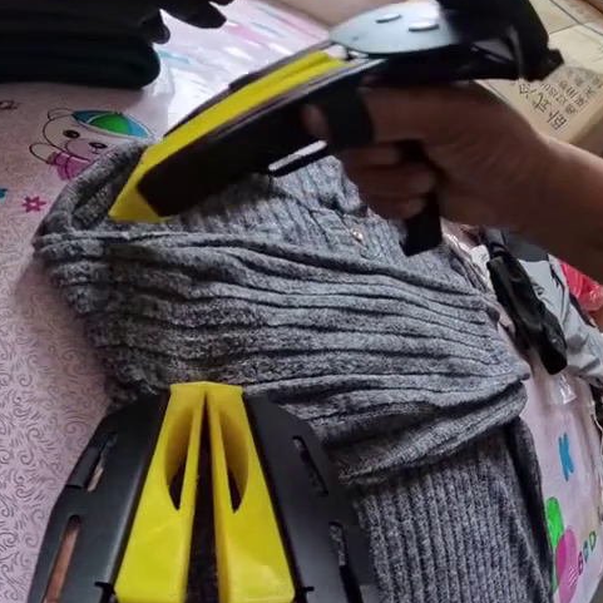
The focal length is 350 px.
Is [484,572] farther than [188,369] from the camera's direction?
Yes

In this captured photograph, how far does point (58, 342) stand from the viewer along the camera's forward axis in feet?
0.541

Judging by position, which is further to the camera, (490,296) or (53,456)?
(490,296)

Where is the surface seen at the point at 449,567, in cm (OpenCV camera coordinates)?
(14.8, 21.3, 24.5)

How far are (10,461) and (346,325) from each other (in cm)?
24.8

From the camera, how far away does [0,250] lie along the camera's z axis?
172 millimetres

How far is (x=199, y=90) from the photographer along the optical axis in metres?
0.442

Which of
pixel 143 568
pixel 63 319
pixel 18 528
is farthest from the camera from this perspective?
pixel 63 319

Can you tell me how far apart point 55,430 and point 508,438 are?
476mm

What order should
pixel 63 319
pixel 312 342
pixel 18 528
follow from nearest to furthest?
pixel 18 528 < pixel 63 319 < pixel 312 342

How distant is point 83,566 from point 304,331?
21.4 cm

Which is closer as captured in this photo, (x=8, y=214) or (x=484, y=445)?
(x=8, y=214)

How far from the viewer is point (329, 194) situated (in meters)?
0.399

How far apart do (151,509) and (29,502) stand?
0.379 feet

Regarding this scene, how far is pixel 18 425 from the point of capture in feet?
0.422

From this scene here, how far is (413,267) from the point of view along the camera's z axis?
0.439 m

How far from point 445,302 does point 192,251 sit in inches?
11.99

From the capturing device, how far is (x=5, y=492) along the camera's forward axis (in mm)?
108

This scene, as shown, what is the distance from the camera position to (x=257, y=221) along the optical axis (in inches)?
12.37

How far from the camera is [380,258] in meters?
0.401

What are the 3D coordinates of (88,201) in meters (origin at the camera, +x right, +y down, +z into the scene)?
(-0.134, -0.075, 0.205)

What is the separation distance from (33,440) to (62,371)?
42mm

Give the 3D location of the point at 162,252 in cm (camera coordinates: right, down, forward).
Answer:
(-8.5, -3.4, 21.3)
